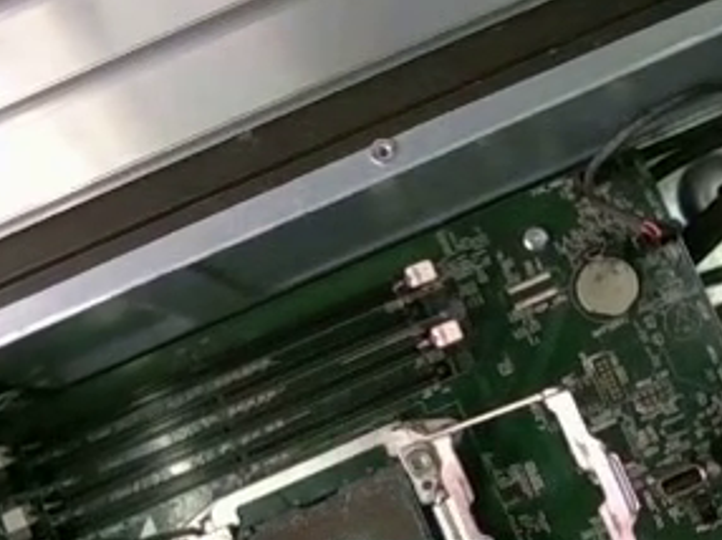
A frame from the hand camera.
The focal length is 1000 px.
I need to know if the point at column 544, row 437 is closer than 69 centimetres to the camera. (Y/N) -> Y
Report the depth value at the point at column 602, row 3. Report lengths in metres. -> 0.184 metres
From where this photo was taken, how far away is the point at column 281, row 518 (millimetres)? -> 323 millimetres
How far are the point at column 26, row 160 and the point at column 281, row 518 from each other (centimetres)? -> 16.2 centimetres
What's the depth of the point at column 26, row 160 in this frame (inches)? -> 14.6 inches
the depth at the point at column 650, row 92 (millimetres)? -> 265 millimetres
